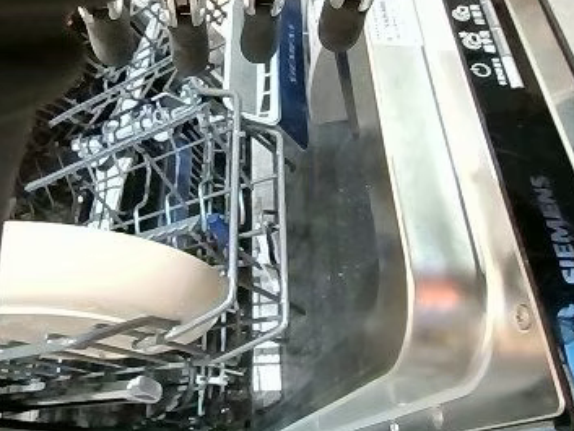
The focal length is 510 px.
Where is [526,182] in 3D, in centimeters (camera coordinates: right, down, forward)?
(8.5, -1.3, 20.7)

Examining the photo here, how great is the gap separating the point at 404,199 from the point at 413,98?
0.159 feet

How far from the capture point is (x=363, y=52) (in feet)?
0.812

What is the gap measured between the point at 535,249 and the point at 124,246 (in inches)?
6.24

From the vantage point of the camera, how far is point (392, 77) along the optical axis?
233 millimetres

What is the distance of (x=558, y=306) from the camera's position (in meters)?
0.185

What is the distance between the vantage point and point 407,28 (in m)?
0.244

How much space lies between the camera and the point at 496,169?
20.9 cm

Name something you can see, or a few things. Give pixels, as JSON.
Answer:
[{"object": "dishwasher door", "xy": [478, 235]}]

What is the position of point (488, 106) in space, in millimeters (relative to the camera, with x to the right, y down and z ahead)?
(79, -44, 222)

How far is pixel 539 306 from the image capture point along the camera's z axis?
0.185 meters

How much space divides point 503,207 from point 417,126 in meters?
0.045

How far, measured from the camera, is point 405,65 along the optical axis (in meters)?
0.235

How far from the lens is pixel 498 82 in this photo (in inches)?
8.99
